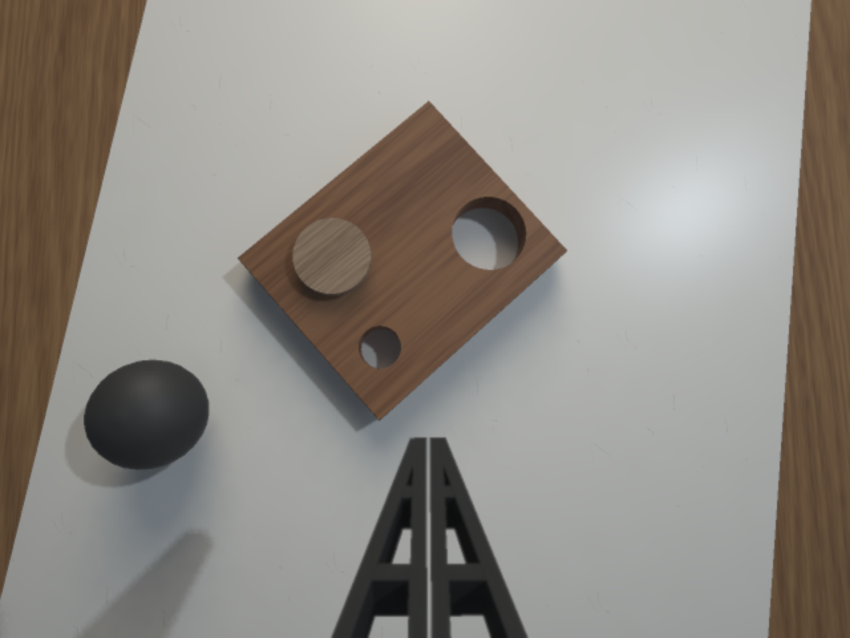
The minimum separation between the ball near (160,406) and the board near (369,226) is 58 millimeters.
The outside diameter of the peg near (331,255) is 43 millimeters.
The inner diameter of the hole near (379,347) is 24 millimeters.
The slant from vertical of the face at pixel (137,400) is 67 degrees.
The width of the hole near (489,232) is 44 millimeters.
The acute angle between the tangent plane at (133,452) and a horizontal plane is 38 degrees.
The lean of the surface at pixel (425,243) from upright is 90 degrees.
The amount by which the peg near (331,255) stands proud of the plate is 8 millimeters.
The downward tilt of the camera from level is 83 degrees.
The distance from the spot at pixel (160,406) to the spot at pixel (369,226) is 143 millimeters.
